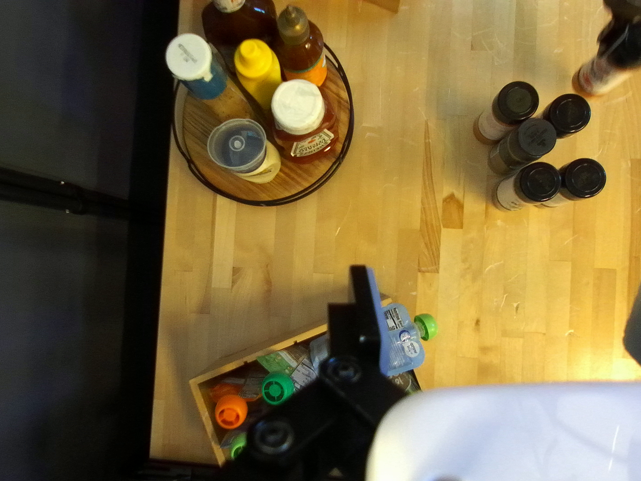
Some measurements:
### check: width of the white lid seen at (298, 100) < 0.02m? Write 1 for yes and 0 for no.
0

### Check which of the round rack seen at (301, 177) and the white lid seen at (298, 100) is farther from the camera. Answer in a sentence.
The round rack is more distant.

### Can you tell how far the yellow bottle seen at (257, 64) is from the camera in metres? A rough figure will do. Tell me briefly.
0.48m.

